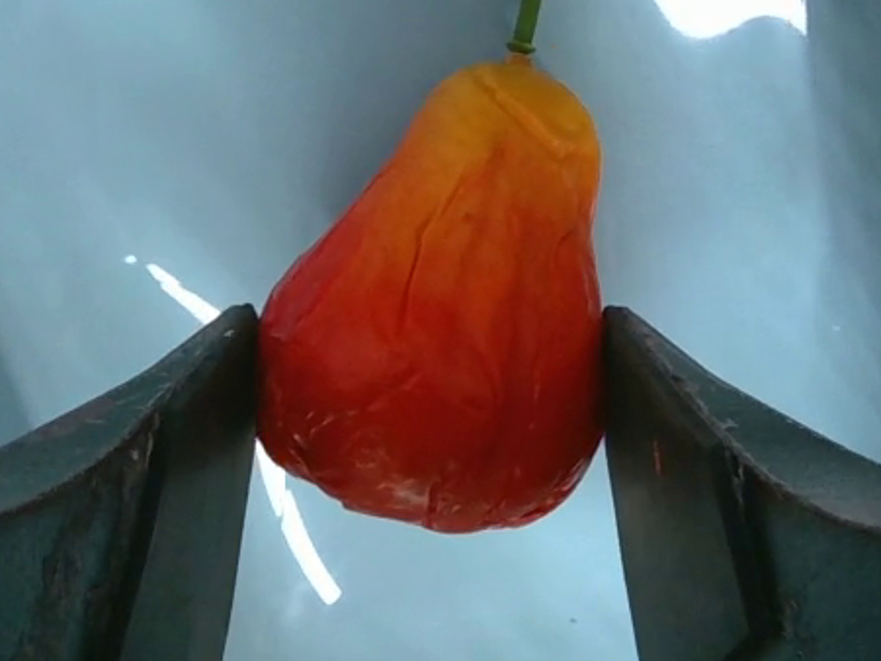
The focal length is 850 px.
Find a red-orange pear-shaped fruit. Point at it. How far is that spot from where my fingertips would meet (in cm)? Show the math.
Where the fingertips would meet: at (435, 328), depth ≈ 14.9 cm
Red-orange pear-shaped fruit: at (430, 317), depth ≈ 12.1 cm
Ahead = object depth - fingertip depth = 12.1 - 14.9 = -2.8 cm
Right of the fingertips ≈ 0.0 cm
Down from the fingertips ≈ -0.5 cm
Straight-line distance = √(ahead² + right² + down²) = √((-2.8)² + 0.0² + (-0.5)²) = 2.8 cm
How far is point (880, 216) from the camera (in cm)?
15.9
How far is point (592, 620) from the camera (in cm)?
19.5
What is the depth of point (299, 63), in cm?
16.2
